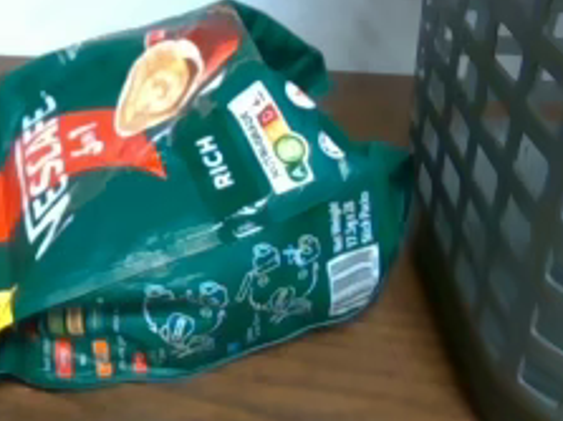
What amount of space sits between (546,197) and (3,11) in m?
0.45

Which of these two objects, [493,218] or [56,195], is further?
[56,195]

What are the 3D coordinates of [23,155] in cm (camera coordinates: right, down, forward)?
(-12.4, -2.7, 38.3)

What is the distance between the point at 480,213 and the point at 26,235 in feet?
0.59

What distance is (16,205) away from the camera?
0.36 m

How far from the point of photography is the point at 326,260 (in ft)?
1.10

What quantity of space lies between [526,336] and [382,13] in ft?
1.23

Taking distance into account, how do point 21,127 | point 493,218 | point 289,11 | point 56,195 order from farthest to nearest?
1. point 289,11
2. point 21,127
3. point 56,195
4. point 493,218

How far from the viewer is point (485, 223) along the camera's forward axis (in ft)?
1.03

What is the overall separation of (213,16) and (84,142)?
0.08m

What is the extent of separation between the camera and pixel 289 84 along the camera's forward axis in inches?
13.15

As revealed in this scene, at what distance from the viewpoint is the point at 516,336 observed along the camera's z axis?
28.9 cm

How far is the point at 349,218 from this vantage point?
1.091 feet

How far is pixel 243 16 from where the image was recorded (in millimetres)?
389

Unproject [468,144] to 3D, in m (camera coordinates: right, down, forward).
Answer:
(0.069, -0.024, 0.332)

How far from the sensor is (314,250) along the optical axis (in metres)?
0.33

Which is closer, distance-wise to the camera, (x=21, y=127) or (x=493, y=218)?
(x=493, y=218)

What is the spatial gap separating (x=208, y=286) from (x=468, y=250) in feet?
0.34

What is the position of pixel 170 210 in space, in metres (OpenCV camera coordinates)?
(-0.043, 0.000, 0.310)

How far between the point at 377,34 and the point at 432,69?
0.24m

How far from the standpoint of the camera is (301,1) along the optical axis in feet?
1.97

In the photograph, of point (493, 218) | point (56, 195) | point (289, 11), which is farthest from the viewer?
point (289, 11)

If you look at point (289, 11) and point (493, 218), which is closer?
point (493, 218)
